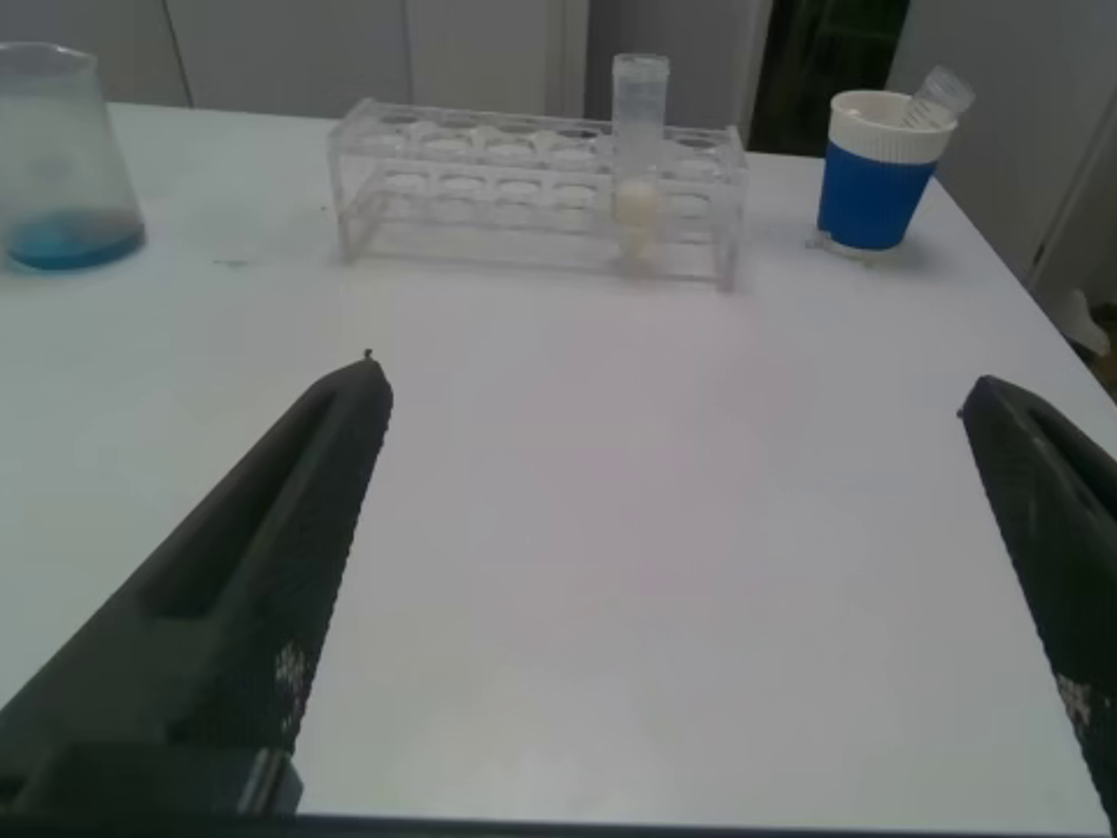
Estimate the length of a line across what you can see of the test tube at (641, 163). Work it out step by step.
Real size ≈ 11.2 cm
Edge pixels: (641, 54), (641, 257)
Apparent size = 257 − 54 = 203 px
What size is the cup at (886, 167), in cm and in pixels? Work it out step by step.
Real size ≈ 10.1 cm
Edge pixels: (877, 249), (895, 94)
Apparent size = √((895 − 877)² + (249 − 94)²) = 156 px
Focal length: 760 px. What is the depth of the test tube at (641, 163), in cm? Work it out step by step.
Depth = focal length × real size / apparent size = 760 × 11.2 / 203 = 41.9 cm
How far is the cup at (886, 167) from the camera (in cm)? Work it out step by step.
Depth = focal length × real size / apparent size = 760 × 10.1 / 156 = 49.2 cm
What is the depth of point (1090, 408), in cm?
38.2
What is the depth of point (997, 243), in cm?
154.8
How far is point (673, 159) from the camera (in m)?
0.45
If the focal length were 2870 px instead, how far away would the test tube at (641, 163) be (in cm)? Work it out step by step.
Depth = focal length × real size / apparent size = 2870 × 11.2 / 203 = 158.3 cm
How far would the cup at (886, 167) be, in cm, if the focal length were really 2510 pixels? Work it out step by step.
Depth = focal length × real size / apparent size = 2510 × 10.1 / 156 = 162.5 cm
